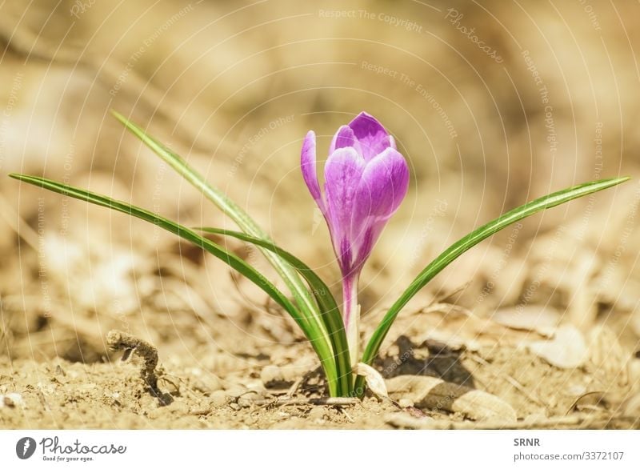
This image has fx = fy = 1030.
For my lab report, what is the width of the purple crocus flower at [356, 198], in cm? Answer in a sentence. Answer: To grasp the purple crocus flower at [356, 198], the gripper must open about 2.6 centimetres.
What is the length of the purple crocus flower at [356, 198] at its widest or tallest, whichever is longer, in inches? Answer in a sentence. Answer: The estimate for the length of the purple crocus flower at [356, 198] is 2.9 inches.
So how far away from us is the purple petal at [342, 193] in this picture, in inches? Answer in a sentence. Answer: The distance between the lens and the purple petal at [342, 193] is 11.8 inches.
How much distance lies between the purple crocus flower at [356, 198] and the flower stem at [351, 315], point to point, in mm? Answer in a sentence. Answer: The real-world distance between the purple crocus flower at [356, 198] and the flower stem at [351, 315] is approximately 38 millimetres.
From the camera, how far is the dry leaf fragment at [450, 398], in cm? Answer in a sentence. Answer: The dry leaf fragment at [450, 398] sits 32.3 centimetres from the camera.
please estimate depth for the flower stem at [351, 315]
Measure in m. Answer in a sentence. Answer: Looking through the camera, the flower stem at [351, 315] is about 0.314 metres away.
